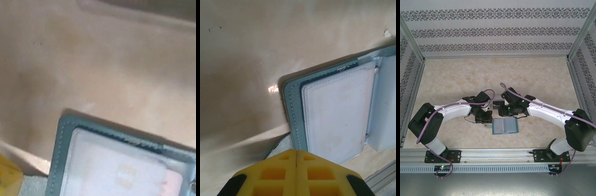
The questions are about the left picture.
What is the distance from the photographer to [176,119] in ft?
0.539

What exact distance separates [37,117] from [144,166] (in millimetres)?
69

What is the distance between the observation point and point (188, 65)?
0.522 feet

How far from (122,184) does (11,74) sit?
0.297ft

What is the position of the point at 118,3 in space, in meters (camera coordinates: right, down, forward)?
(0.010, -0.047, 0.168)

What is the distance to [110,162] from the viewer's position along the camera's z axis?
0.172m

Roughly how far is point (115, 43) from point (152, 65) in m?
0.022

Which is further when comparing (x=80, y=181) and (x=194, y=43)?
(x=80, y=181)

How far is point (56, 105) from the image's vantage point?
19.0 cm

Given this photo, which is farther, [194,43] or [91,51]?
[91,51]

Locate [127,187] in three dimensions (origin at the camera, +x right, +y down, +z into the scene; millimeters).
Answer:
(15, 45, 170)

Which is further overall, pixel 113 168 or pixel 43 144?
pixel 43 144

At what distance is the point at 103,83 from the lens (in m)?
0.177

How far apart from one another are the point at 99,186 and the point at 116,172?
13mm

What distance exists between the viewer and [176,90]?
0.534ft

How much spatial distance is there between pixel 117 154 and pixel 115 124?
0.053ft

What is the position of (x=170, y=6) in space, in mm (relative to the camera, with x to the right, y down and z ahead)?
(32, -40, 151)

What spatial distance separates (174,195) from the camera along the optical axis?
0.160 meters

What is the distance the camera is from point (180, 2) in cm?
14.2

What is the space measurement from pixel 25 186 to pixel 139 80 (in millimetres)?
93

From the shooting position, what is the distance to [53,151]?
7.41 inches
